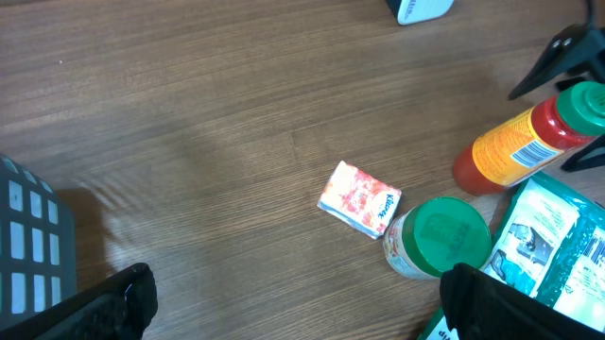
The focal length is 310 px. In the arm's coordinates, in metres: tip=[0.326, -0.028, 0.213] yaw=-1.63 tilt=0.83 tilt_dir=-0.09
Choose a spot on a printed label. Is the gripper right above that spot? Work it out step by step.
Printed label: at (511, 152)
Where the gripper would land: (291, 287)
Offset right in the picture ≈ 0.196 m
Offset up in the picture ≈ 0.116 m
Picture right, in the arm's axes = (cos(yaw), sin(yaw)) = (cos(-1.63), sin(-1.63)) = (-0.059, -0.998)
Picture up, in the arm's axes = (-sin(yaw), cos(yaw)) = (0.998, -0.059)
Move = offset right × picture right + offset up × picture up = 0.196 × (-0.059, -0.998) + 0.116 × (0.998, -0.059) = (0.104, -0.202) m
Goal = tip + move = (0.326, -0.028) + (0.104, -0.202) = (0.430, -0.230) m
Distance to move = √(0.104² + (-0.202)²) = 0.227 m
Lined up (within 0.02 m)? 0.227 ≥ 0.02, so no
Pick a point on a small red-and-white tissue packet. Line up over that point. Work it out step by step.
Small red-and-white tissue packet: at (357, 198)
Where the gripper would land: (291, 287)
Offset right in the picture ≈ 0.065 m
Offset up in the picture ≈ 0.086 m
Picture right, in the arm's axes = (cos(yaw), sin(yaw)) = (cos(-1.63), sin(-1.63)) = (-0.059, -0.998)
Picture up, in the arm's axes = (-sin(yaw), cos(yaw)) = (0.998, -0.059)
Move = offset right × picture right + offset up × picture up = 0.065 × (-0.059, -0.998) + 0.086 × (0.998, -0.059) = (0.082, -0.070) m
Goal = tip + move = (0.326, -0.028) + (0.082, -0.070) = (0.408, -0.098) m
Distance to move = √(0.082² + (-0.070)²) = 0.108 m
Lined up before moving (within 0.02 m)? 0.108 ≥ 0.02, so no
